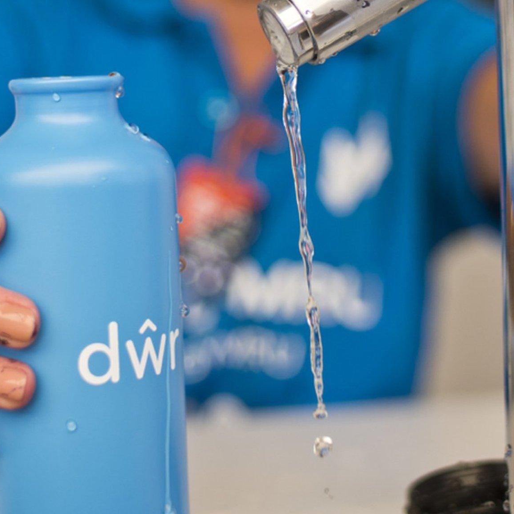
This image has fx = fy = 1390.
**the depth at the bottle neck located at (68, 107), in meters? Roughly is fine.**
I'd say 0.47 m.

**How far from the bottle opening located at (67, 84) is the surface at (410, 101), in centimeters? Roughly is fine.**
Just about 50 cm.

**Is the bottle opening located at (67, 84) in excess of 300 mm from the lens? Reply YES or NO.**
YES.

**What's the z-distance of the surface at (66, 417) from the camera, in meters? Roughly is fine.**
I'd estimate 0.46 m.

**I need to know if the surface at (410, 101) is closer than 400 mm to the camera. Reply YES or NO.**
NO.

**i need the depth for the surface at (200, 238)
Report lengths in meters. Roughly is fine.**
The surface at (200, 238) sits about 0.87 m away.

